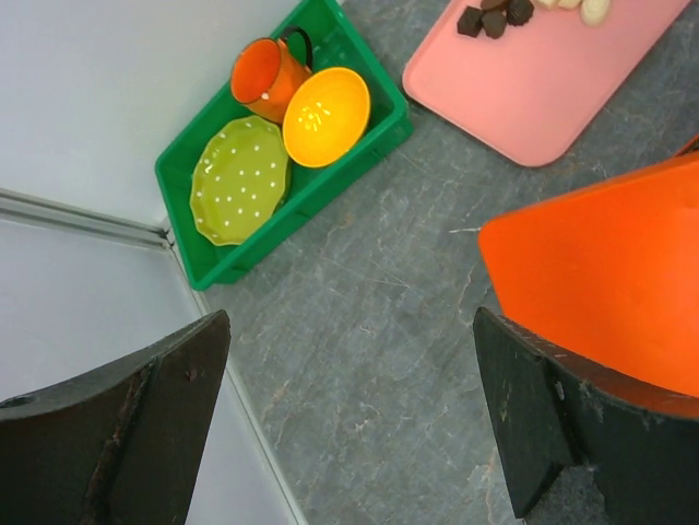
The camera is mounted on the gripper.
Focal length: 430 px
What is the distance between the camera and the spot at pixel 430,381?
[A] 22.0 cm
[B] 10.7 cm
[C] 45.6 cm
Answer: [C]
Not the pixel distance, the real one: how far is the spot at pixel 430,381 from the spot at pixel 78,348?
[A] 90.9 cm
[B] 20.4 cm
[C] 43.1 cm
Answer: [C]
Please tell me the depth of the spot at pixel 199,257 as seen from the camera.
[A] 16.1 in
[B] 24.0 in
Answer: [B]
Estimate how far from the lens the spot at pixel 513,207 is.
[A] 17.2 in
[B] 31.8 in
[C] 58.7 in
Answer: [A]
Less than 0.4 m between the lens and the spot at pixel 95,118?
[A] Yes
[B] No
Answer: [B]
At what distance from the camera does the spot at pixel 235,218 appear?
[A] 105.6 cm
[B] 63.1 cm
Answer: [B]
